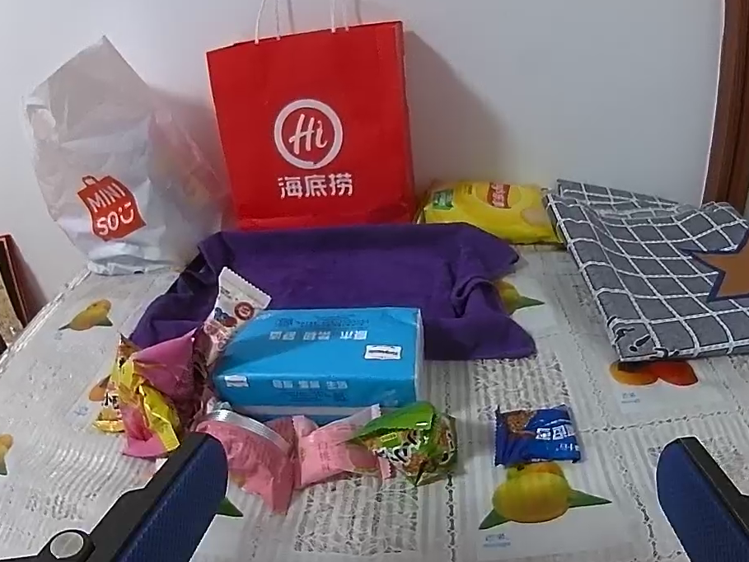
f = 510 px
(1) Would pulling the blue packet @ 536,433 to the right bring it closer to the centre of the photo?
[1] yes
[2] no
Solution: 2
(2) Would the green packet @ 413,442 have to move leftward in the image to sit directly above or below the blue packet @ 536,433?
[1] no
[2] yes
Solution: 1
